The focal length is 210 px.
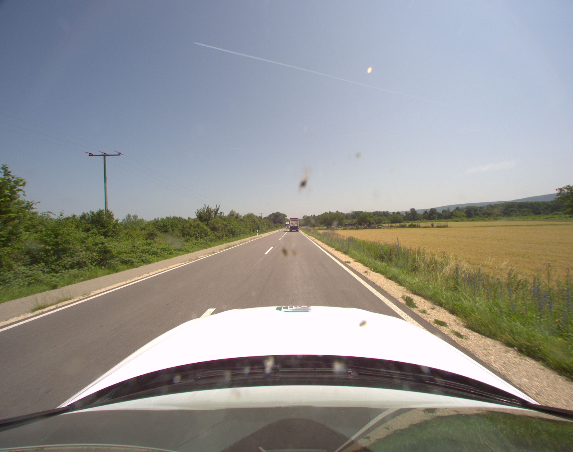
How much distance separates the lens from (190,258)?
13.2 meters

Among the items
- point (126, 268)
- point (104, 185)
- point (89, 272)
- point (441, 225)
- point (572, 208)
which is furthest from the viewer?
point (572, 208)

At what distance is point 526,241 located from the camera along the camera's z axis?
1795 centimetres

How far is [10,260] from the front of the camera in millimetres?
6747

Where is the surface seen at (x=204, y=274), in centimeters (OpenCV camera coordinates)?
(-290, 164, 722)

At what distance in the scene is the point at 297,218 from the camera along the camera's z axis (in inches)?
2572

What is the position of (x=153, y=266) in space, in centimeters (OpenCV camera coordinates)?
(-726, 215, 1132)

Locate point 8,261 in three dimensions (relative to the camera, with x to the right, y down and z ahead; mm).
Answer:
(-9321, 1198, 7076)

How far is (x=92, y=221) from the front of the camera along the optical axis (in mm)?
23769

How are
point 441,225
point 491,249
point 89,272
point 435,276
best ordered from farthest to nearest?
point 441,225
point 491,249
point 89,272
point 435,276

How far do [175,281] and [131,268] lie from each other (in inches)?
255

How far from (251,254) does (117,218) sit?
23.5 meters

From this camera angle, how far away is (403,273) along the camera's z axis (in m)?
7.00

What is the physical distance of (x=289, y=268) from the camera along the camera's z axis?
7740 millimetres

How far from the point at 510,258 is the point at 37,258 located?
20.8 m

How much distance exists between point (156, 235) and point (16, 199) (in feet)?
74.9

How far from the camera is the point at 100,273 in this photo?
9287 millimetres

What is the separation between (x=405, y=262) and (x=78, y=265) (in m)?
13.4

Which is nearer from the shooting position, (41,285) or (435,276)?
(435,276)

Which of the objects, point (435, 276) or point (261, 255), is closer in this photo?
point (435, 276)

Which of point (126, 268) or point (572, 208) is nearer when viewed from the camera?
point (126, 268)

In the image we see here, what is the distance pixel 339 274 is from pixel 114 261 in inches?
425

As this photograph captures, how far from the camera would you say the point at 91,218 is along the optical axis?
81.7 feet
